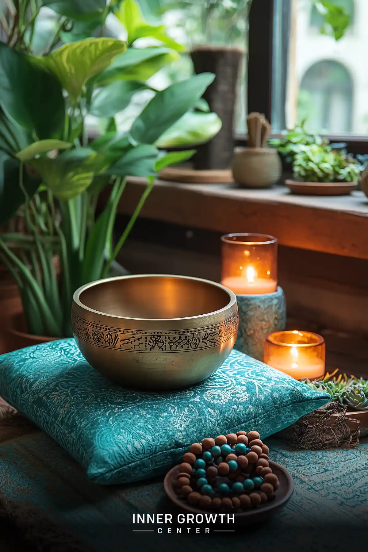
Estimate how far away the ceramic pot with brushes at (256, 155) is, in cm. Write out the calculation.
Opposite edges: (256, 112), (256, 188)
Actual size ≈ 16.7 cm
Apparent size = 188 − 112 = 76 px
Focal length ≈ 600 px
Distance from the camera = focal length × actual size ÷ apparent size = 600 × 16.7 ÷ 76 = 131.8 cm
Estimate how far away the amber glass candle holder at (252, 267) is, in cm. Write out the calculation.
Opposite edges: (248, 232), (248, 294)
Actual size ≈ 11.0 cm
Apparent size = 294 − 232 = 62 px
Distance from the camera = focal length × actual size ÷ apparent size = 600 × 11.0 ÷ 62 = 106.5 cm
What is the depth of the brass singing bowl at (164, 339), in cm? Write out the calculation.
Opposite edges: (72, 330), (238, 330)
Actual size ≈ 19.2 cm
Apparent size = 238 − 72 = 166 px
Distance from the camera = focal length × actual size ÷ apparent size = 600 × 19.2 ÷ 166 = 69.4 cm
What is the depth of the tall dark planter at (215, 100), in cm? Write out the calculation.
Opposite edges: (215, 47), (215, 169)
Actual size ≈ 30.2 cm
Apparent size = 169 − 47 = 122 px
Distance from the camera = focal length × actual size ÷ apparent size = 600 × 30.2 ÷ 122 = 148.5 cm
